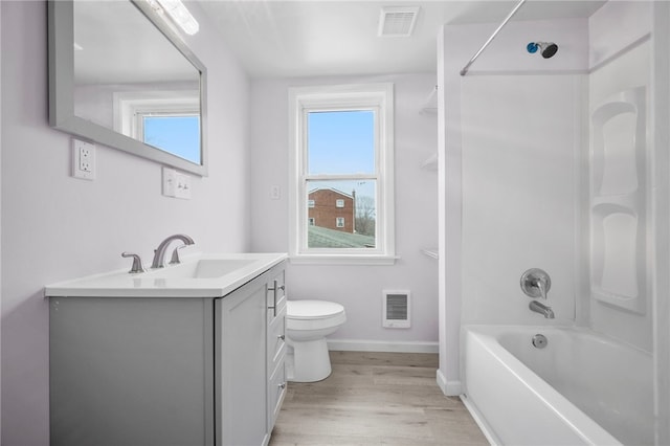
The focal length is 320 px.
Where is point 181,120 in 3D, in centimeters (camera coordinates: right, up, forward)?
(-72, 48, 150)

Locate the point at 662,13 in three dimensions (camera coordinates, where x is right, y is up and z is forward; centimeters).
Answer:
(64, 41, 62)

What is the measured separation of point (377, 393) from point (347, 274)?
2.93 feet

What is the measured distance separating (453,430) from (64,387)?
1581 millimetres

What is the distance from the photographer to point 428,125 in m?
2.46

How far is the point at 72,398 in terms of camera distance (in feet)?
2.75

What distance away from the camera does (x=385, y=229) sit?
2510mm

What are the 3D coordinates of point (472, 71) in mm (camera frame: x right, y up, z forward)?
(810, 890, 1876)

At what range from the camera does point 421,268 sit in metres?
2.48

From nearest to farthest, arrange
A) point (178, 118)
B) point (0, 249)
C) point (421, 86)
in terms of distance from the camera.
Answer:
1. point (0, 249)
2. point (178, 118)
3. point (421, 86)

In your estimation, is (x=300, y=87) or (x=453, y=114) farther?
(x=300, y=87)

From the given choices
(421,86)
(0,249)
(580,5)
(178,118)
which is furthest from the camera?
(421,86)

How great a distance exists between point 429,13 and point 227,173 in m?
1.53

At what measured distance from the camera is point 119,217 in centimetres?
113

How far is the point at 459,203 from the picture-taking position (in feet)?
6.19

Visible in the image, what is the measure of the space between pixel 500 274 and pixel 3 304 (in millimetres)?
2082

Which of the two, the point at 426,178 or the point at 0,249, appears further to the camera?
the point at 426,178

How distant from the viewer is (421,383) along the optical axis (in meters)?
1.99

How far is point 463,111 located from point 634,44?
791 millimetres

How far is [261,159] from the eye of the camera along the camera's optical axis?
2.58 meters

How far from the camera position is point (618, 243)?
1620 mm

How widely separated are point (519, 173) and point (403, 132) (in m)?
0.92

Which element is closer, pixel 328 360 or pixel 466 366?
pixel 466 366
